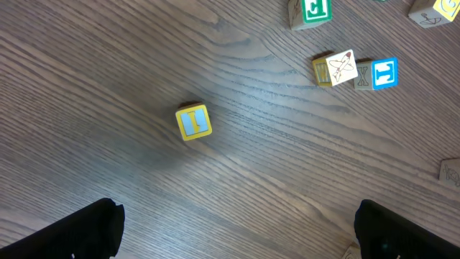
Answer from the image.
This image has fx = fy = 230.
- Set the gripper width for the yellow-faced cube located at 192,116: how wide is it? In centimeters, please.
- 2.9 centimeters
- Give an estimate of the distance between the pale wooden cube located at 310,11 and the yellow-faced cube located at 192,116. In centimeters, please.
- 15.1 centimeters
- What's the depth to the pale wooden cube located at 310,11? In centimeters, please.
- 22.2 centimeters
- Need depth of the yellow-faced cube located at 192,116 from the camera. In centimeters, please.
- 22.4 centimeters
